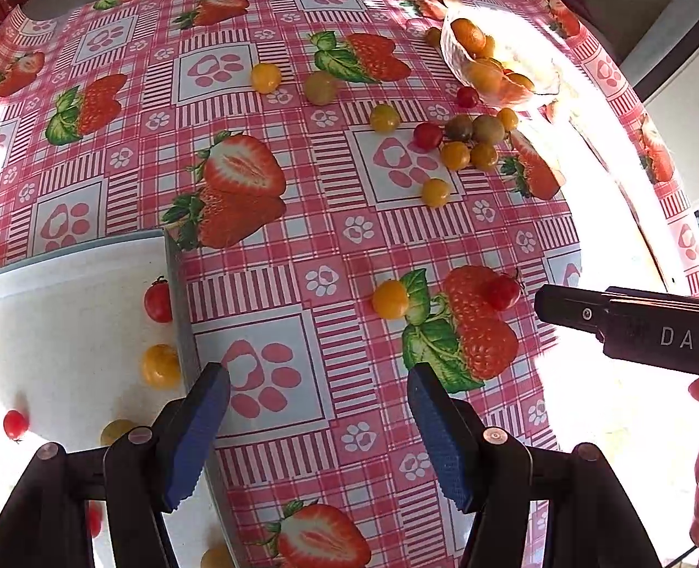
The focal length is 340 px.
[request] What's the spatial distance between point (446, 275) and point (305, 213)? I need it in centimeters. Return JSON.
[reply] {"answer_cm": 9.7}
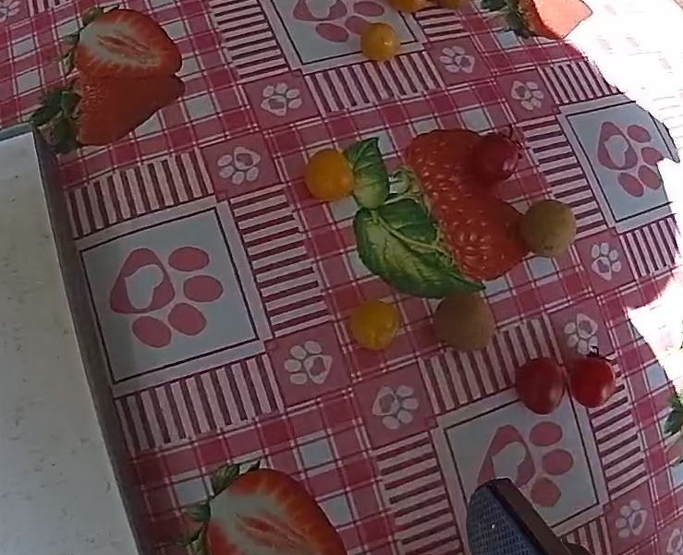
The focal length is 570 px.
[request] What's the spatial distance between point (508, 257) and point (122, 458)? I need it in centimeters. Return JSON.
[reply] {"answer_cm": 18.6}
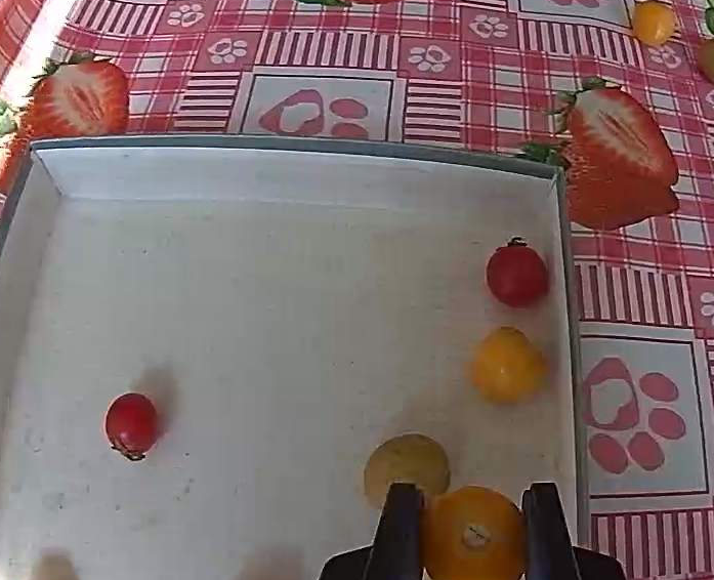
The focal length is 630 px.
[request] What's the spatial distance between point (177, 399) and point (654, 318)? I need it in centimeters. Return JSON.
[reply] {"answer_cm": 18.2}
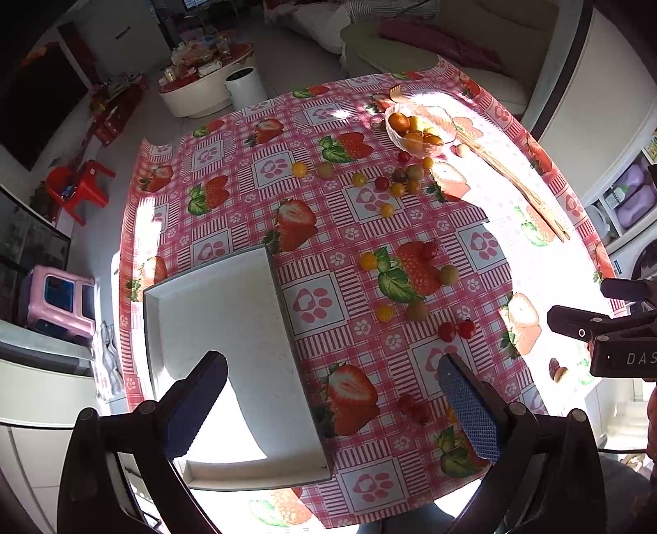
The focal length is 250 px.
[request] What's the spatial distance between point (293, 187) and point (336, 428)? I need it in centimeters. Return JSON.
[reply] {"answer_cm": 33.6}
